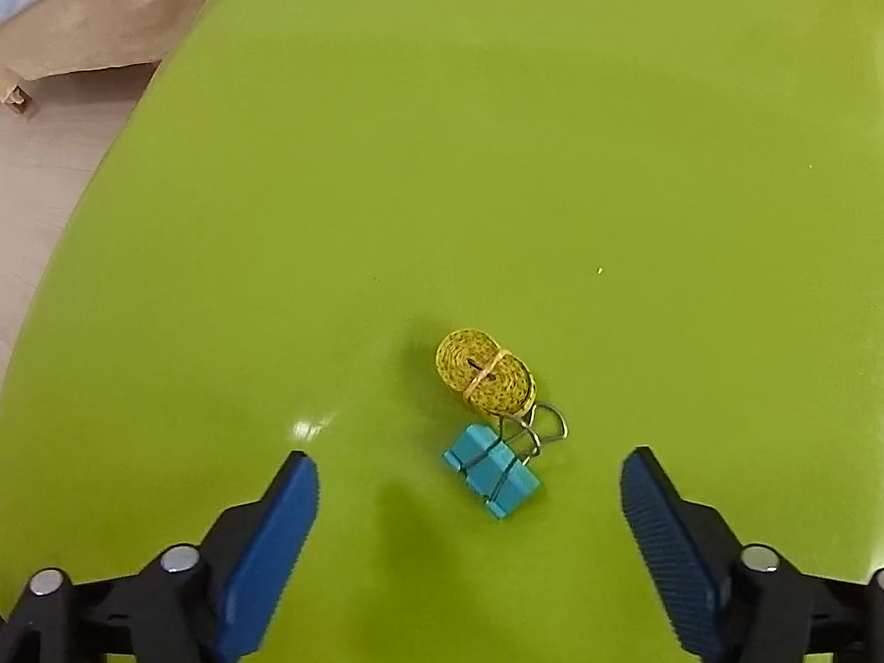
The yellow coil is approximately 2cm in width.
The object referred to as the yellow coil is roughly 3cm long.
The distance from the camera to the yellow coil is 14cm.
